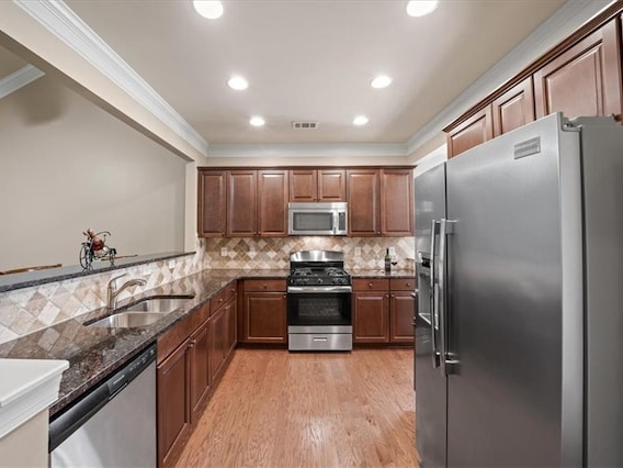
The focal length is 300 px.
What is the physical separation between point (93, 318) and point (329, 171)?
3.14 m

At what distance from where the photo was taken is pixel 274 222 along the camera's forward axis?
161 inches

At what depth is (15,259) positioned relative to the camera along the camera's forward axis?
3.95 meters

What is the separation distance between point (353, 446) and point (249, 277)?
221 centimetres

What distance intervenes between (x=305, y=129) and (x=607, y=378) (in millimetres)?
3494

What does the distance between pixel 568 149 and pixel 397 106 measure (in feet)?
8.25

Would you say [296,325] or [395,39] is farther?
[296,325]

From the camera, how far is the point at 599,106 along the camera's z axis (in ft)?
3.95

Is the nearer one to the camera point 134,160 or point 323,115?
point 323,115

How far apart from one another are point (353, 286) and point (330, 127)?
79.0 inches

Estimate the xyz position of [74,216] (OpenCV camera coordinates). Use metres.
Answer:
(-3.38, -0.24, 4.09)

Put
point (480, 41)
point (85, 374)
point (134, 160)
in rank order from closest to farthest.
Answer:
point (85, 374) → point (480, 41) → point (134, 160)

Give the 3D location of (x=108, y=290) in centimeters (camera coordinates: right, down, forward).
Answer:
(-147, 41, 209)

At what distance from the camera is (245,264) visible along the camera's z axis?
174 inches

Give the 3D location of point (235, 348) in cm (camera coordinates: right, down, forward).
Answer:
(-96, 144, 369)

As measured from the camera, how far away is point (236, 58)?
222 cm

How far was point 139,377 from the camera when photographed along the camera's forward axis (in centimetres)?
139

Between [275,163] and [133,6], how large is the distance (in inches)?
108

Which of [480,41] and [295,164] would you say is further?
[295,164]

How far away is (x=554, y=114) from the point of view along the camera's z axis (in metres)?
0.86

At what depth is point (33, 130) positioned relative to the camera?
401cm

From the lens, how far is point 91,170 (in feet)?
13.6

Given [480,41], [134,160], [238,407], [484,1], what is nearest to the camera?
[484,1]
